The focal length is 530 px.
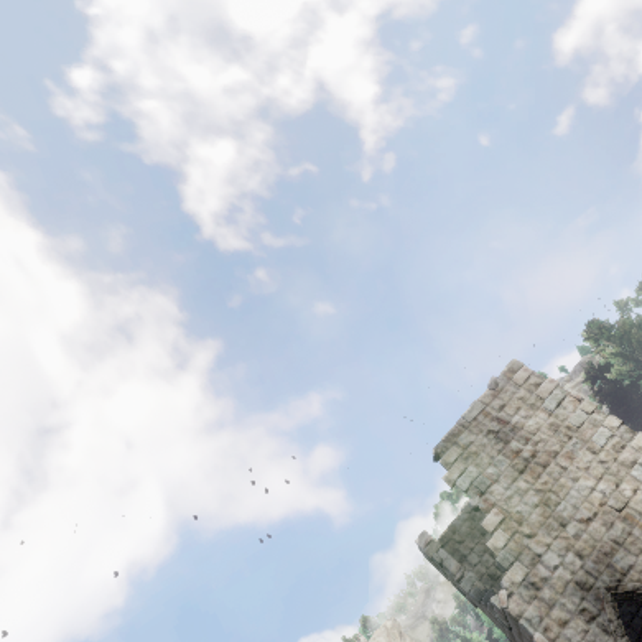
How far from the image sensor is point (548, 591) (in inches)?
496

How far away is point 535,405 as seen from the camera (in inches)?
610

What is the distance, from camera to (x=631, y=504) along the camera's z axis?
1298cm

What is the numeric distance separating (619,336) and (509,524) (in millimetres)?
40678

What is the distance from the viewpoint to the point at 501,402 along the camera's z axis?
16.0 meters

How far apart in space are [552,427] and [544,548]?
3.41m

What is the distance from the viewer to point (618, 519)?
1291cm

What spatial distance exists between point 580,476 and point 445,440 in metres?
3.89

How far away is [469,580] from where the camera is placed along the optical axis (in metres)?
16.7

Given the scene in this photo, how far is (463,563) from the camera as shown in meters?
18.8

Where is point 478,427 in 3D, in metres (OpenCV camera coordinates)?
(4.94, 3.19, 15.78)

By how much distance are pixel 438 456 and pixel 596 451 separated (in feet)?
14.6

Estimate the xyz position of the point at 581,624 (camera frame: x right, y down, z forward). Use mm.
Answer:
(6157, 7005, 11953)

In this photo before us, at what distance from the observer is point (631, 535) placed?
12.6 meters

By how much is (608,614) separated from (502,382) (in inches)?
263

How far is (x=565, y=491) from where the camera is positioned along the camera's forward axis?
45.2 feet

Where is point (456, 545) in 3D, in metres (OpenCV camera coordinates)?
(5.16, 8.15, 19.23)

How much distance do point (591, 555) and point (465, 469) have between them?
383 cm
